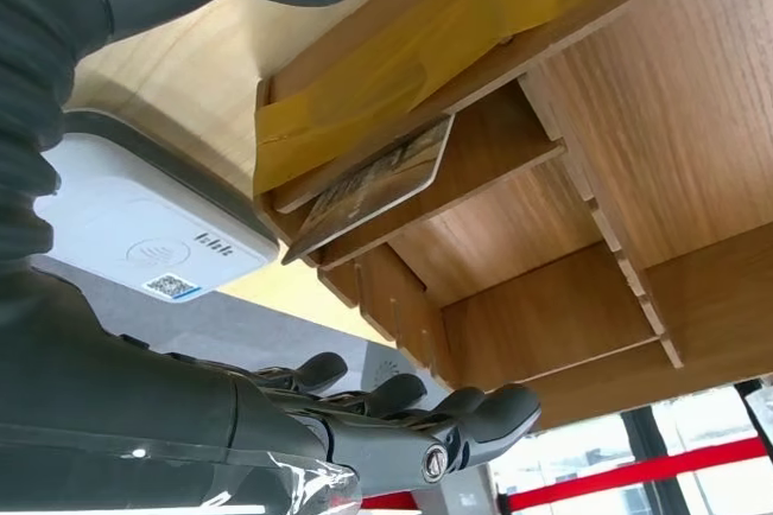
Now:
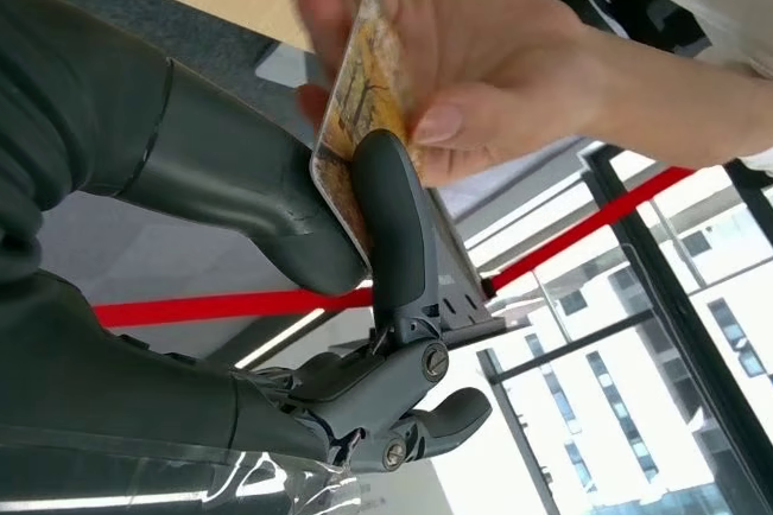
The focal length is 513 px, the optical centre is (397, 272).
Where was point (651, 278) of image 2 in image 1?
[663, 508]
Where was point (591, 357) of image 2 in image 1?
out of view
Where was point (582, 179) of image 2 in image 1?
hidden
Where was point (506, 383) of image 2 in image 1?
out of view
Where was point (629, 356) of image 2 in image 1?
out of view
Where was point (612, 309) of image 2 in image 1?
out of view
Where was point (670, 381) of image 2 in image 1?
out of view
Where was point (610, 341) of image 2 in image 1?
out of view
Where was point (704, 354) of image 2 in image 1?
out of view
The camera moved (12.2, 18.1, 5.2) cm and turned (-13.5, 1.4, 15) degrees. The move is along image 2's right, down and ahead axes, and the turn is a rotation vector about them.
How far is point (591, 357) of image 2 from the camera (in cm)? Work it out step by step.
Match in image 1: out of view, so can't triangulate
Depth by eye ≈ 367.6 cm
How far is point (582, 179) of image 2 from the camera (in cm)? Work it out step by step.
Match in image 1: hidden, so can't triangulate
Depth by eye ≈ 346.8 cm
